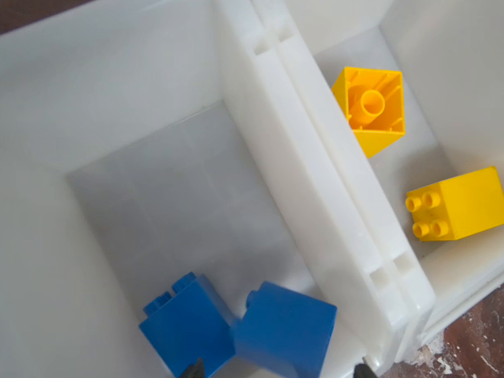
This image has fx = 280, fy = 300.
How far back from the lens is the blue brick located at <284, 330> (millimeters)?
roughly 119 millimeters
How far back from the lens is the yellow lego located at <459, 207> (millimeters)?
roughly 155 millimeters
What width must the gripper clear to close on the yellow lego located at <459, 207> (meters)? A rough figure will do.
roughly 0.03 meters
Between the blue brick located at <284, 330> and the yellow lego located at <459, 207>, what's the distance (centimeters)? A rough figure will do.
roughly 12 centimeters
